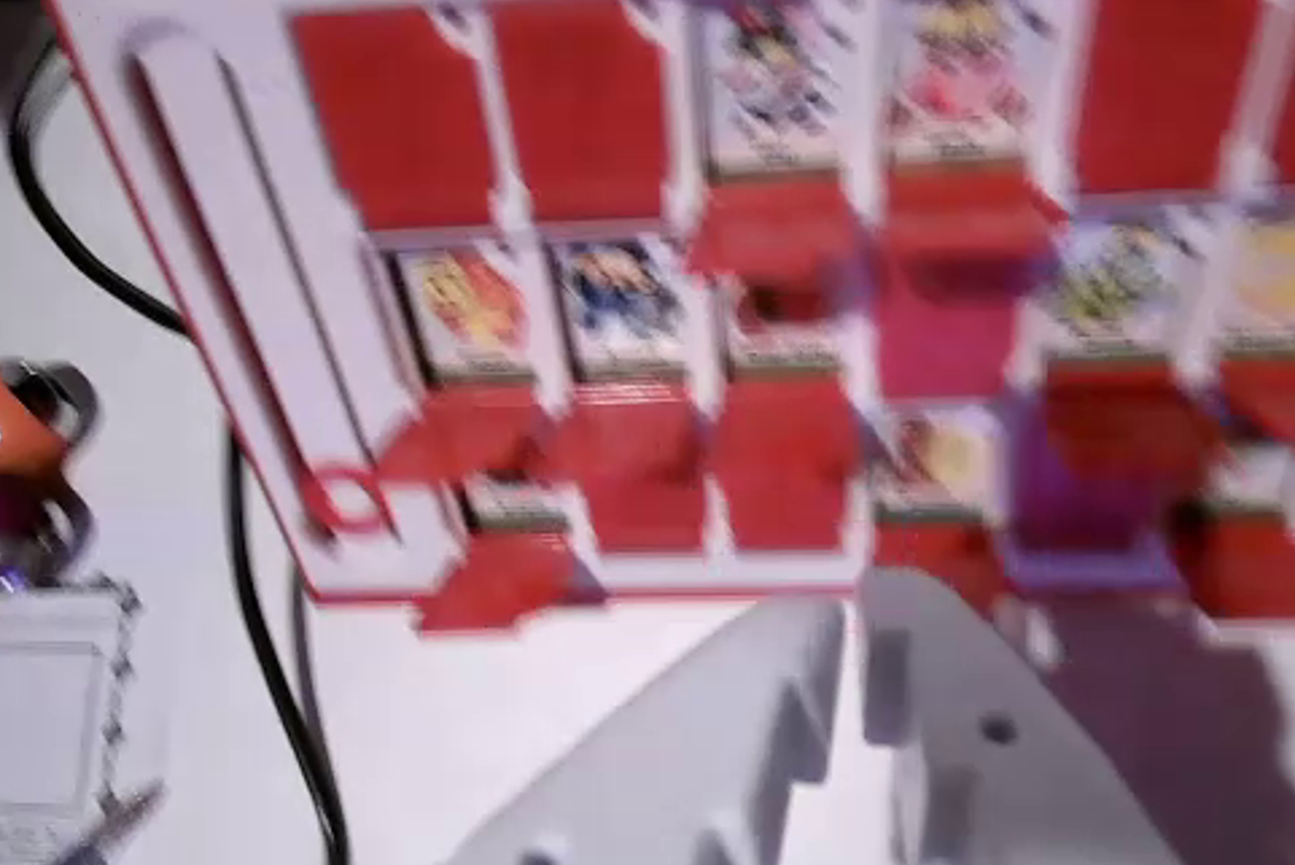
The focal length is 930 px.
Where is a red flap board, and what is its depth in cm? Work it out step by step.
Pixel: (1172, 20)
Opposite edges: (1088, 65), (1243, 83)
Span in pixels = sqrt((1243 - 1088)^2 + (83 - 65)^2) = 156 px
Physical span ≈ 2.5 cm
Depth = focal length * physical span / span in pixels = 930 * 2.5 / 156 = 14.9 cm
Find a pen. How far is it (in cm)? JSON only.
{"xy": [79, 858], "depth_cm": 23.0}
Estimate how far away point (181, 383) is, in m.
0.252
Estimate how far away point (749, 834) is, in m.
0.069
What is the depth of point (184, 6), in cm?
15.0
